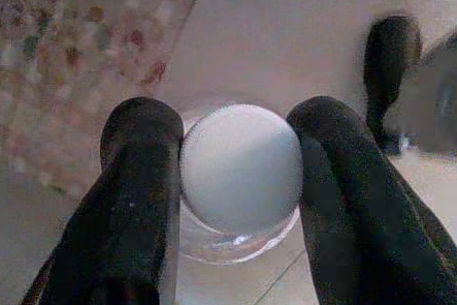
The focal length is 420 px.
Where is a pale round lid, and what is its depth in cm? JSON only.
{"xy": [241, 161], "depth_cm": 8.7}
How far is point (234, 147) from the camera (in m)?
0.088
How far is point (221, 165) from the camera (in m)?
0.087
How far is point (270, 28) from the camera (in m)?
0.619
